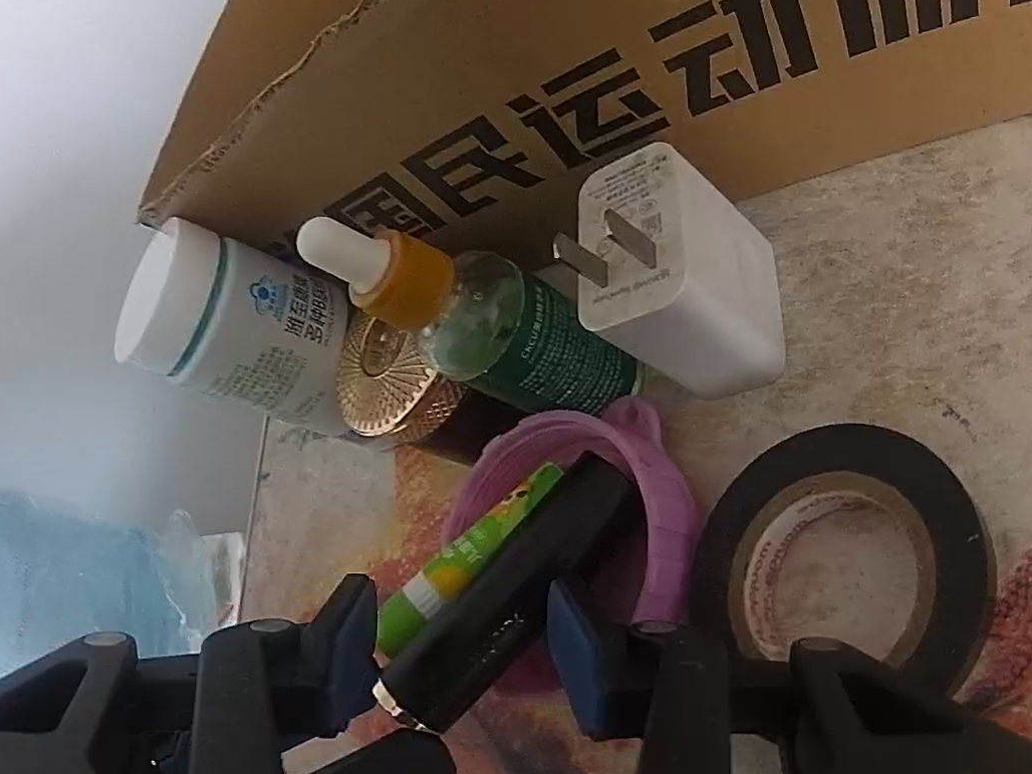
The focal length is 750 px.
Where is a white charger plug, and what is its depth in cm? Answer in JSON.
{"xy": [679, 276], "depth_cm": 14.2}
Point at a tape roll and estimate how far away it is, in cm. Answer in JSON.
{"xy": [812, 476], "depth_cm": 14.2}
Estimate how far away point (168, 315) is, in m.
0.212
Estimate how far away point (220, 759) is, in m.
0.064
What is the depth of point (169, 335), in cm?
21.5
